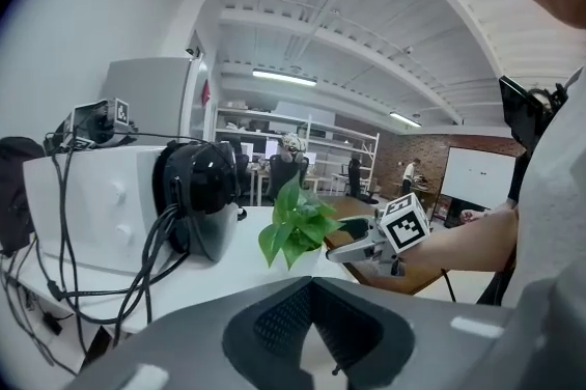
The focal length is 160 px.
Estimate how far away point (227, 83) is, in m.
2.804
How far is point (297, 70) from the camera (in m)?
2.155
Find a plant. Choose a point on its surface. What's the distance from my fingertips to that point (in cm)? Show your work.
Where the fingertips would meet: at (321, 273), depth ≈ 11.0 cm
Plant: at (301, 224), depth ≈ 27.1 cm
Ahead = object depth − fingertip depth = 27.1 − 11.0 = 16.1 cm
Right of the fingertips ≈ -2.5 cm
Down from the fingertips ≈ -1.3 cm
Total distance = √(ahead² + right² + down²) = √(16.1² + (-2.5)² + (-1.3)²) = 16.3 cm
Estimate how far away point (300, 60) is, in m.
2.395
